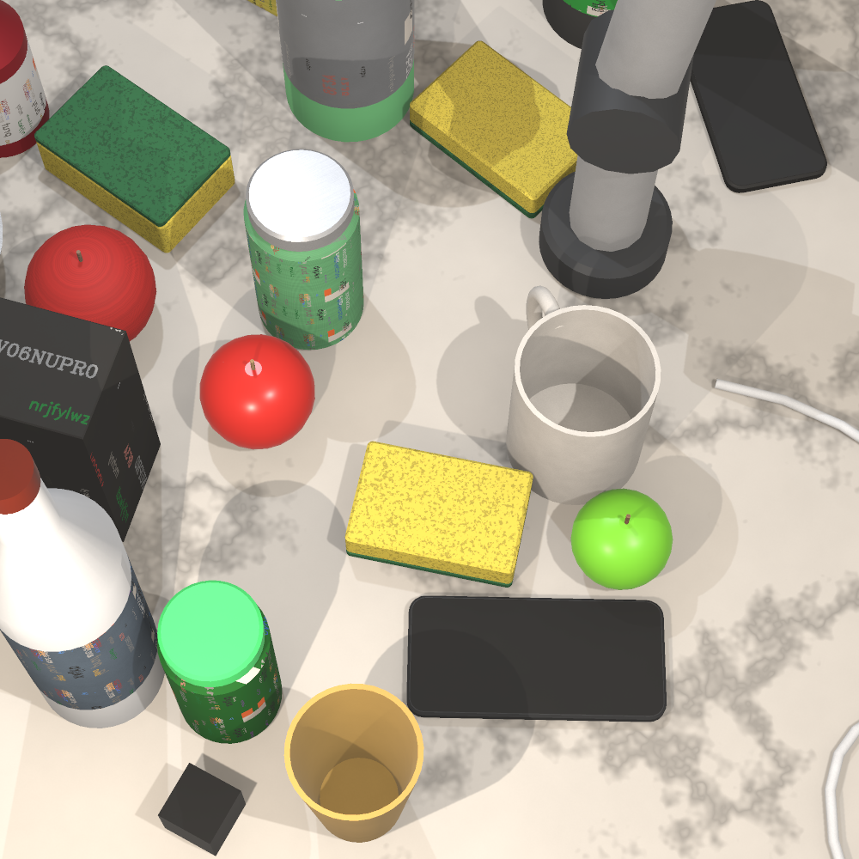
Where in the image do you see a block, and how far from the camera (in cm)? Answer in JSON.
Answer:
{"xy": [202, 809], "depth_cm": 104.2}

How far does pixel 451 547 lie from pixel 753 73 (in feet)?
1.35

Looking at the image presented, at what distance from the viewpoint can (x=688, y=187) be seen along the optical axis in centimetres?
125.0

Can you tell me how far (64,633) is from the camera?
0.94m

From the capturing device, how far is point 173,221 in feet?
3.94

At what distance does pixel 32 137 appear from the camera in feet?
4.10

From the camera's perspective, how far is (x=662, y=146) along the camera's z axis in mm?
1052

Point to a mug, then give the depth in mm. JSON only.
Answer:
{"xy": [580, 392], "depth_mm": 1182}

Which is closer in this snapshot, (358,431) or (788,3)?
(358,431)

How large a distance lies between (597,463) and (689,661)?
0.436 feet

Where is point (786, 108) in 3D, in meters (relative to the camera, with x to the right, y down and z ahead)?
(0.242, -0.218, 1.266)

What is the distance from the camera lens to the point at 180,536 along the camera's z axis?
1.15 metres

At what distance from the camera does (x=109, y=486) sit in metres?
1.08

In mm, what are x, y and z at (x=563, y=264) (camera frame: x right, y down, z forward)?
(86, -105, 1191)

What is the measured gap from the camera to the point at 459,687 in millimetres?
1099

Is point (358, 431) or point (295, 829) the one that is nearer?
point (295, 829)

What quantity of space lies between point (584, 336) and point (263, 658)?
0.28 m

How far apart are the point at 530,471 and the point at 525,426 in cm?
5.2
